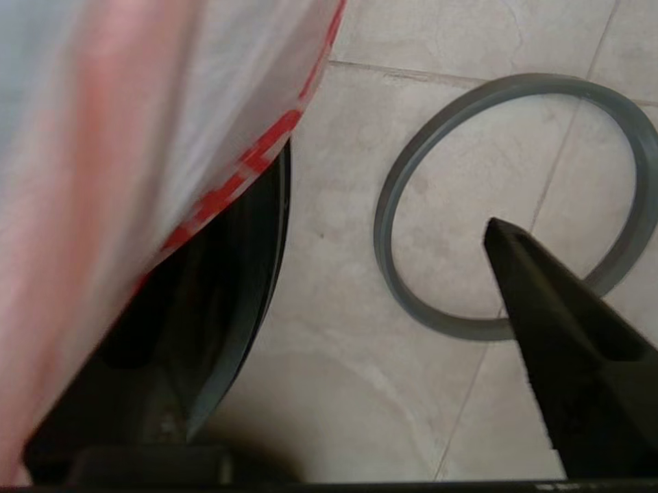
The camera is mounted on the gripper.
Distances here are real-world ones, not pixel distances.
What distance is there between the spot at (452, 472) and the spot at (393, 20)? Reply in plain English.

A straight line from the spot at (452, 472) to the spot at (393, 20) would be 0.547 m long.

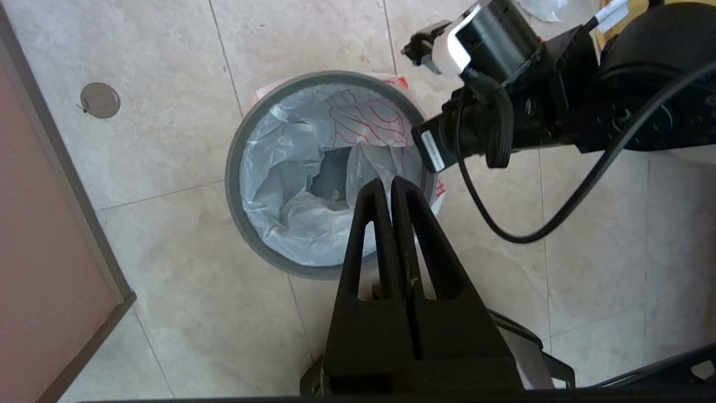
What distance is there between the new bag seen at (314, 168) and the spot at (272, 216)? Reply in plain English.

A straight line from the new bag seen at (314, 168) to the spot at (272, 216) would be 0.146 m long.

